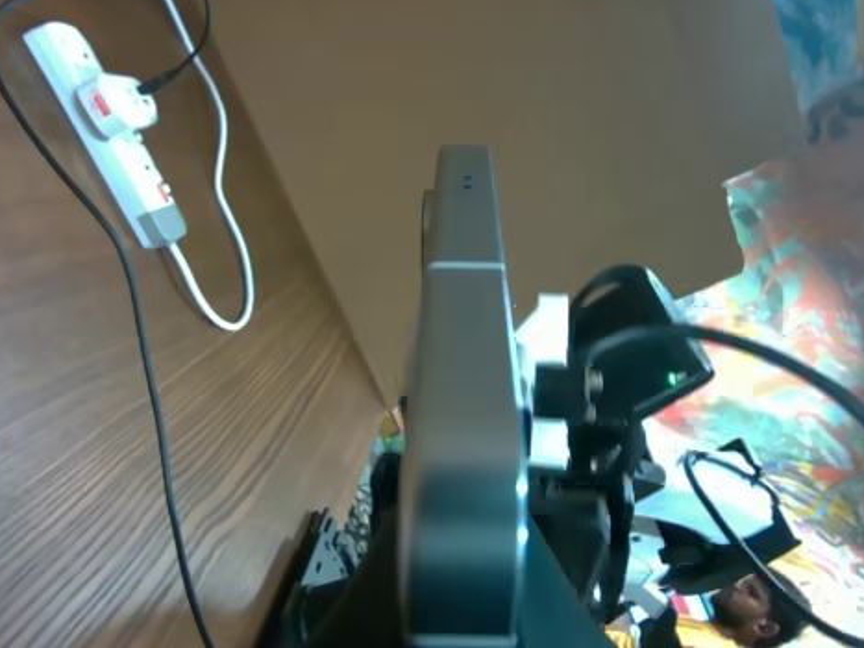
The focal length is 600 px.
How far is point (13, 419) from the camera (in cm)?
37.0
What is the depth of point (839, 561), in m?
2.77
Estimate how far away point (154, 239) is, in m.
0.56
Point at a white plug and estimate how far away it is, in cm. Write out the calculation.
Pixel: (121, 110)
Endpoints: (90, 120), (138, 92)
Size in the image = √((138 - 90)² + (120 - 92)²) = 56 px
True size ≈ 4.6 cm
Depth = focal length · true size / size in the image = 600 · 4.6 / 56 = 49.3 cm
